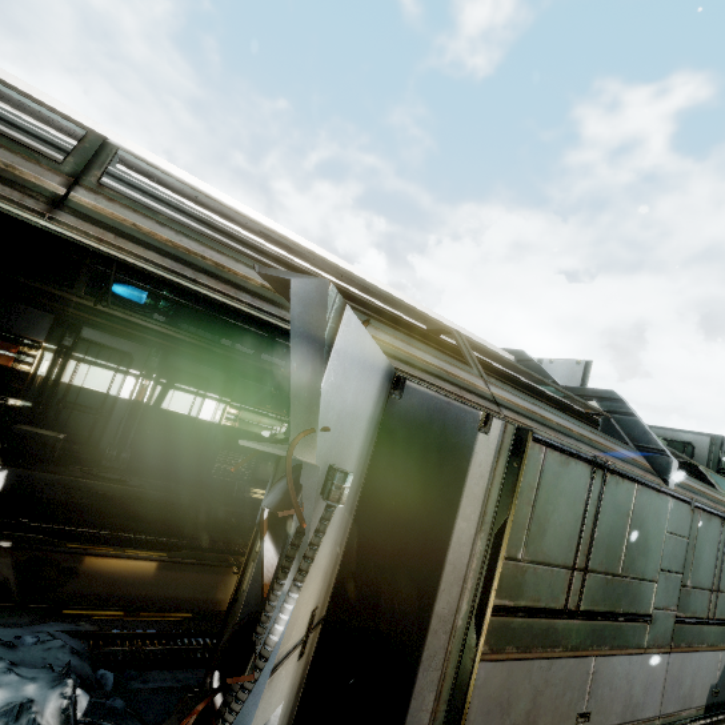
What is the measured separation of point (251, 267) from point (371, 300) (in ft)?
6.23

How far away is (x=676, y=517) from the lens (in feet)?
17.5

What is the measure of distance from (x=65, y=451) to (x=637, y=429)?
34.4 ft

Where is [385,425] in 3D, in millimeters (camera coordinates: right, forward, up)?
(153, 2963, -437)

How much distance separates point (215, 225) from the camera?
3774 millimetres

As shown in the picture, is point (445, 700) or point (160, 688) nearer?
point (160, 688)

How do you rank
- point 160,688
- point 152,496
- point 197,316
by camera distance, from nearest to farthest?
point 160,688 → point 152,496 → point 197,316

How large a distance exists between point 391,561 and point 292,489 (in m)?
1.86

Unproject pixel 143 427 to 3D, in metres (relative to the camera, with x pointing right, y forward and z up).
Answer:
(-5.00, 9.52, -1.47)

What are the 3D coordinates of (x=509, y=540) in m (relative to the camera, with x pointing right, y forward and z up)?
(1.18, 3.53, -1.44)

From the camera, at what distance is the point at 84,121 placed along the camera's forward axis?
4.33m

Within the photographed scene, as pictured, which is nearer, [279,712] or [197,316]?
[279,712]

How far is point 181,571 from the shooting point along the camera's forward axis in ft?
20.3

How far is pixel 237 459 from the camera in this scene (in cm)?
1079

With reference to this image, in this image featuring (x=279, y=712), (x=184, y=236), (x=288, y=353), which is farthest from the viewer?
(x=288, y=353)

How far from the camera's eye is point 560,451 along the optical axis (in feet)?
12.8

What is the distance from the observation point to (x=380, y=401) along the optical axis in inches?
105

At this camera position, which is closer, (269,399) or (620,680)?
(620,680)

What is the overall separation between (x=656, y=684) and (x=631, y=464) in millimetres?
2486

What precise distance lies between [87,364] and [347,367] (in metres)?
9.07

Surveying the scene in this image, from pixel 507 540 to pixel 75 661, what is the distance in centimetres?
375

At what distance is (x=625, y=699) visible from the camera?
474cm

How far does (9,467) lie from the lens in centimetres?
681
